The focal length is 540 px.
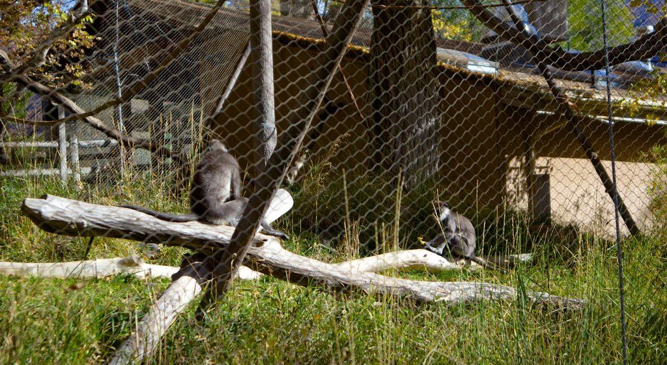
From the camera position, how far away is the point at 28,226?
4.78 m

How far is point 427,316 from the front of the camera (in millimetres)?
3252

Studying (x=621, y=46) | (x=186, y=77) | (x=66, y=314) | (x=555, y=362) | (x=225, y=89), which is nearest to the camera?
(x=66, y=314)

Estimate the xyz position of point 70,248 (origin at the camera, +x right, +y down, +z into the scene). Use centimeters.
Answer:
(-226, 56, 467)

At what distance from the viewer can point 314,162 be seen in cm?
819

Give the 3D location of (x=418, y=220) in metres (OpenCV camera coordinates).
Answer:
(1.04, 0.46, 6.63)

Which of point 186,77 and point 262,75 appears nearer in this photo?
point 262,75

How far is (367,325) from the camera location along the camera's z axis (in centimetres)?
301

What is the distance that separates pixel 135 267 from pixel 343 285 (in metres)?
1.85

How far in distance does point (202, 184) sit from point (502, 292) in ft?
7.51

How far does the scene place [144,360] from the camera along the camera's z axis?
2508 mm

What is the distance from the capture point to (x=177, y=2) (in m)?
7.44

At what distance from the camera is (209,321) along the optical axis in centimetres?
273

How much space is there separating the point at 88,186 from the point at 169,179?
2.45 ft

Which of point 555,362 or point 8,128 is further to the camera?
point 8,128

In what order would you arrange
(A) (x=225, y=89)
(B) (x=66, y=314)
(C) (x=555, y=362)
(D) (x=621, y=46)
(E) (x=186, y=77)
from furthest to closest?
(E) (x=186, y=77) → (A) (x=225, y=89) → (D) (x=621, y=46) → (C) (x=555, y=362) → (B) (x=66, y=314)

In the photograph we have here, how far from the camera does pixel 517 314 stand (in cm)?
295

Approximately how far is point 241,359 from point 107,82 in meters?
7.26

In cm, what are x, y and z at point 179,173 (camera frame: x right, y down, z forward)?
(-175, -10, 618)

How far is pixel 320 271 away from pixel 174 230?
85 centimetres

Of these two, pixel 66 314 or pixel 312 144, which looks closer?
pixel 66 314

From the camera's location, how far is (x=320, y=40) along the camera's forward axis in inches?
297

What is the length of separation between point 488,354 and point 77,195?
410 centimetres
